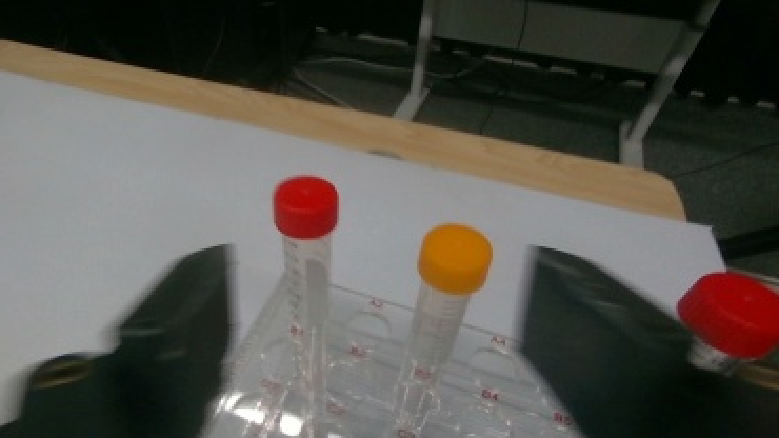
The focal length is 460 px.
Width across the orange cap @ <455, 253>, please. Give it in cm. Close to 2.0 cm.
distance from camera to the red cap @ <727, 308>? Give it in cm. It's 11.1 cm away.
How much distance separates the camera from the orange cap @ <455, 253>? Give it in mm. Its depth is about 132 mm.
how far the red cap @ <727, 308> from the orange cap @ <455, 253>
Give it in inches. Around 2.6 in, point to point.
